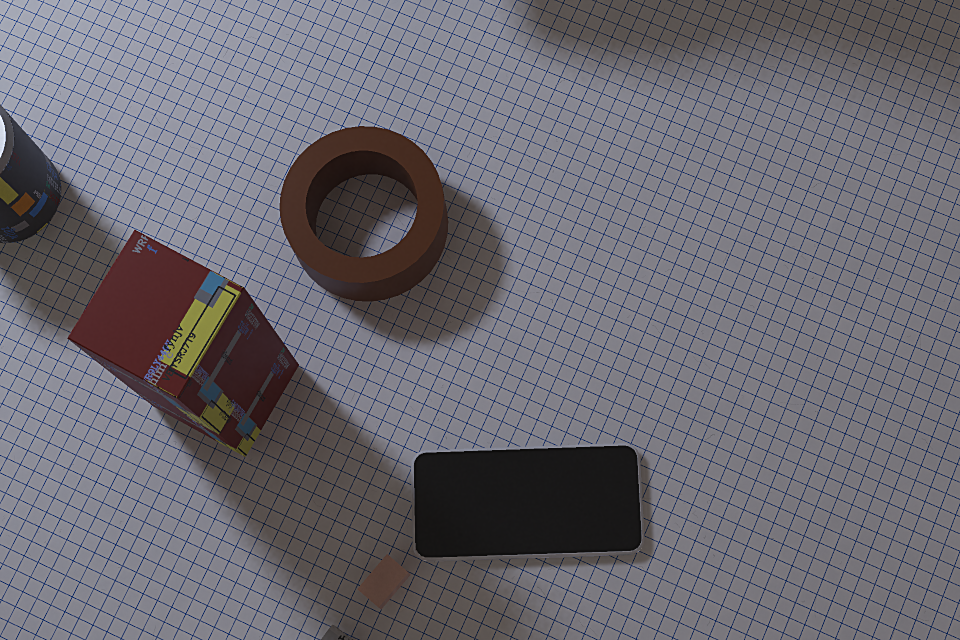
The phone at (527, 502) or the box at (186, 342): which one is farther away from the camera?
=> phone
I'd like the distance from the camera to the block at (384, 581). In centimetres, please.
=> 101.9
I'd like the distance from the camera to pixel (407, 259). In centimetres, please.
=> 104.1
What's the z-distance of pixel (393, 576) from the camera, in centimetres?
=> 101.9
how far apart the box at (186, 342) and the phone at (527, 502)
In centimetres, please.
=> 27.7
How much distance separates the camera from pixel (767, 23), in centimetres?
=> 112.3
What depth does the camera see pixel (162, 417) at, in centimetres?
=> 107.1
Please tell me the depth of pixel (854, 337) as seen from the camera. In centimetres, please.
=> 106.3
